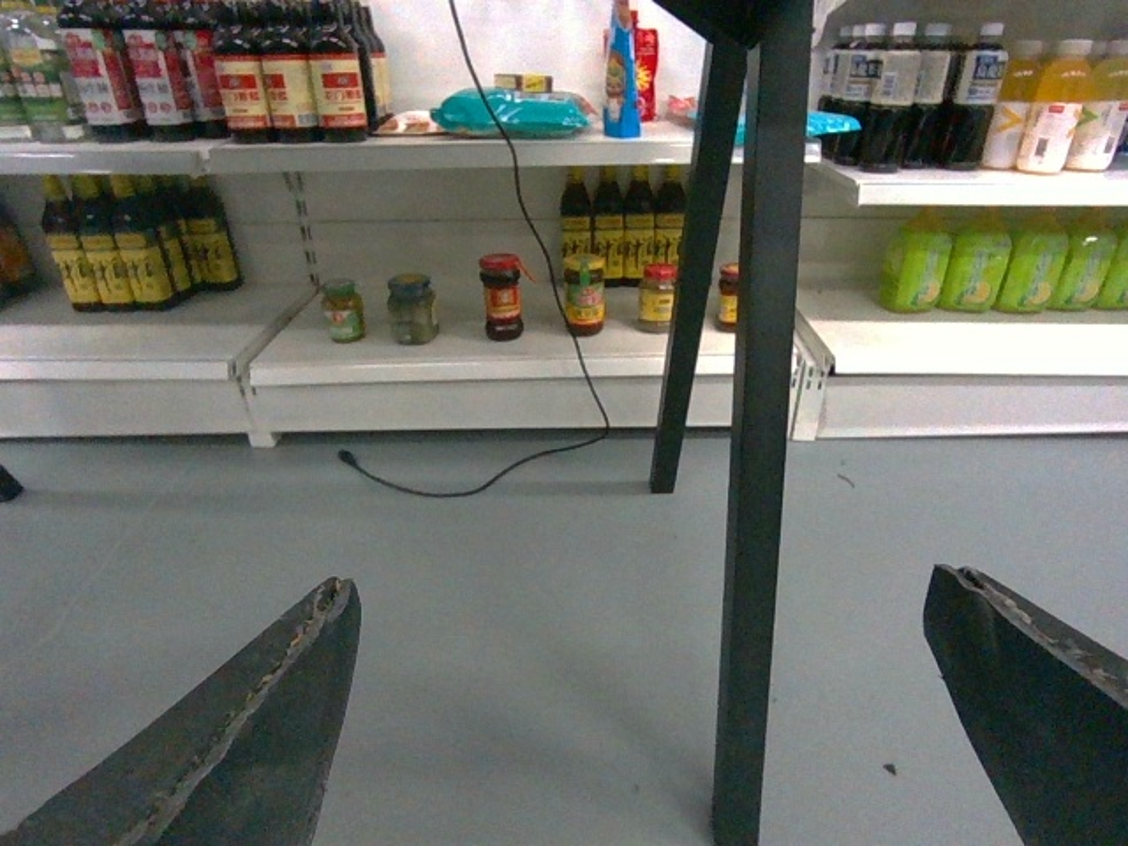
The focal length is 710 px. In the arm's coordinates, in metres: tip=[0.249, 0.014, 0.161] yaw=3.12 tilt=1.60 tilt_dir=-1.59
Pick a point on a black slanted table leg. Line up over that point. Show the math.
Black slanted table leg: at (778, 69)
Going straight down, the gripper lands: below the picture
Offset right in the picture ~ 0.104 m
Offset up in the picture ~ 0.399 m
Picture right, in the arm's axes = (cos(yaw), sin(yaw)) = (cos(3.12), sin(3.12)) = (-1.000, 0.022)
Picture up, in the arm's axes = (-sin(yaw), cos(yaw)) = (-0.022, -1.000)
Move = offset right * picture right + offset up * picture up = 0.104 * (-1.000, 0.022) + 0.399 * (-0.022, -1.000) = (-0.113, -0.397) m
New position = tip + move = (0.249, 0.014) + (-0.113, -0.397) = (0.136, -0.383) m
Distance to move = sqrt((-0.113)**2 + (-0.397)**2) = 0.413 m
Lined up to begin with (within 0.02 m)? 0.413 >= 0.02, so no
